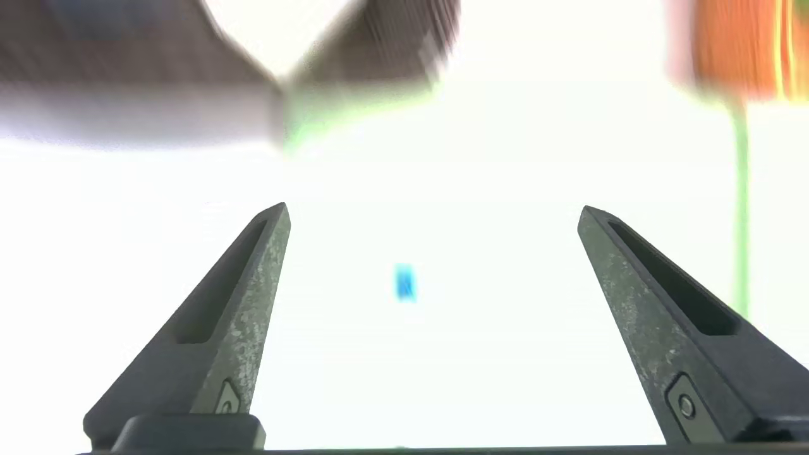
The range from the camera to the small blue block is 12 inches.
